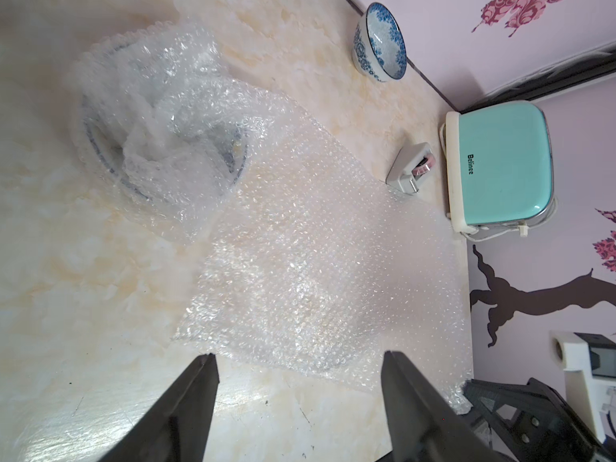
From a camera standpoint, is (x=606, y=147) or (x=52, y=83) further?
(x=606, y=147)

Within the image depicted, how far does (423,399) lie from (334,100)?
40.9 cm

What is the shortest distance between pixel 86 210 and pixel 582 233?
88.4 centimetres

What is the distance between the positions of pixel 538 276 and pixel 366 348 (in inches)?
20.72

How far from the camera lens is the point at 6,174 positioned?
0.176 metres

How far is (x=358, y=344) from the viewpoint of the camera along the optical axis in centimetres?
40.1

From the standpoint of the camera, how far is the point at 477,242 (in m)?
0.749

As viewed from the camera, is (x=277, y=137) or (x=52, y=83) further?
(x=277, y=137)

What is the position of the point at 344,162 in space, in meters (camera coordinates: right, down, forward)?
(0.056, -0.100, 0.416)

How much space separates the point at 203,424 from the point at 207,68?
0.738 ft

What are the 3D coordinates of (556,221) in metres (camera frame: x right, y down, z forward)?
(0.576, -0.021, 0.651)

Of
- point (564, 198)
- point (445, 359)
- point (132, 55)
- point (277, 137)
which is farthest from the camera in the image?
point (564, 198)

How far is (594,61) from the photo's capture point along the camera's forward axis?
0.615 metres

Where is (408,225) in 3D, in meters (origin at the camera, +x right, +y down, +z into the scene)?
(0.191, -0.011, 0.525)

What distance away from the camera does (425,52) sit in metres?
0.622

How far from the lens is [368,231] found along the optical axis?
441 mm

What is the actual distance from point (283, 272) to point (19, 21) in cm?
30.0

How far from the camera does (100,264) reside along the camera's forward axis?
0.683 feet

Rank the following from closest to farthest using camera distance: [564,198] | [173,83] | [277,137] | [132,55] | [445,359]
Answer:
[132,55]
[173,83]
[277,137]
[445,359]
[564,198]

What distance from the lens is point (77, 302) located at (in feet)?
0.647

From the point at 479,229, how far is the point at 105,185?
0.753 metres

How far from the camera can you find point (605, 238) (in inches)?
23.50

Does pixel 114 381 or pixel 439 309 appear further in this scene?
pixel 439 309
